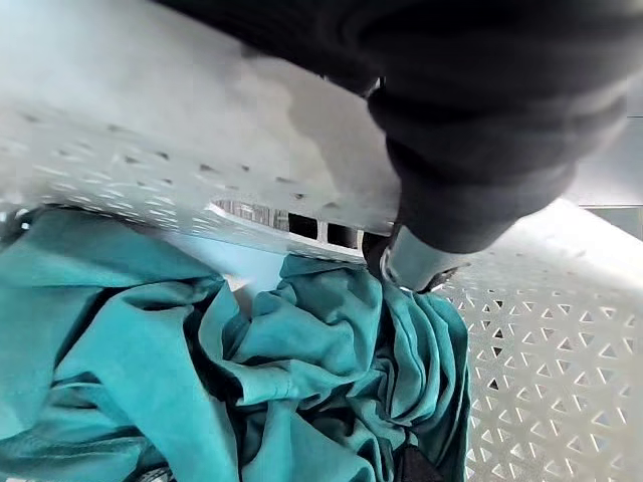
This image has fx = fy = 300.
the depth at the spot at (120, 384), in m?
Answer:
0.124 m
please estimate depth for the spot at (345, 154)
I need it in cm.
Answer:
6.7 cm
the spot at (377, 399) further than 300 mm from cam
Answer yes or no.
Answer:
no
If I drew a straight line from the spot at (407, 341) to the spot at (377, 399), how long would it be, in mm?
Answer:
37 mm
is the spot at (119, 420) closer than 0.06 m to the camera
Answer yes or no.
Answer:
no
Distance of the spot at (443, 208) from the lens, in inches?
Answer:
2.4 in
